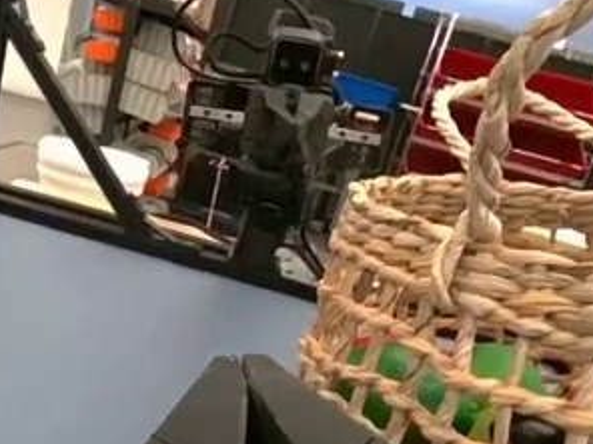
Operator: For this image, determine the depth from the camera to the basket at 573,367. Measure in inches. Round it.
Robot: 9 in
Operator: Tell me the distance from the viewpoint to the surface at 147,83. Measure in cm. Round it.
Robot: 264 cm
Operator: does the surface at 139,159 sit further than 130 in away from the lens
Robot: No
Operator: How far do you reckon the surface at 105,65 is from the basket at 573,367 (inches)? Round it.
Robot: 103 in
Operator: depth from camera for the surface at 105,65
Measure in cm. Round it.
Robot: 259 cm
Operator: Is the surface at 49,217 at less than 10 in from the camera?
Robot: No
